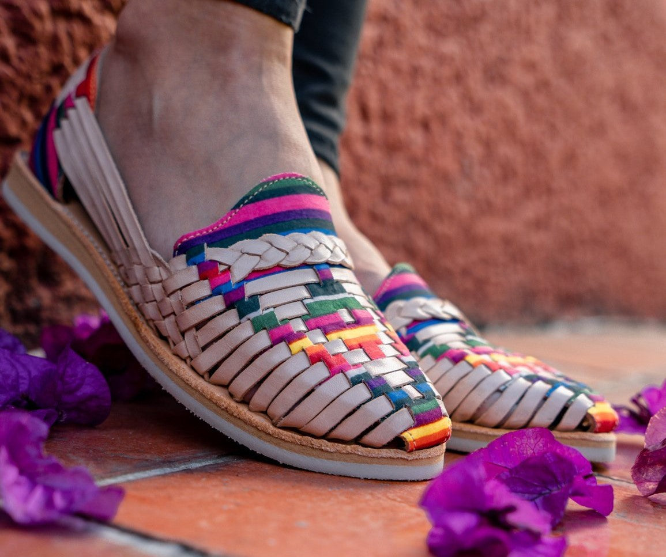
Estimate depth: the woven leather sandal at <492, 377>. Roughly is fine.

0.50 m

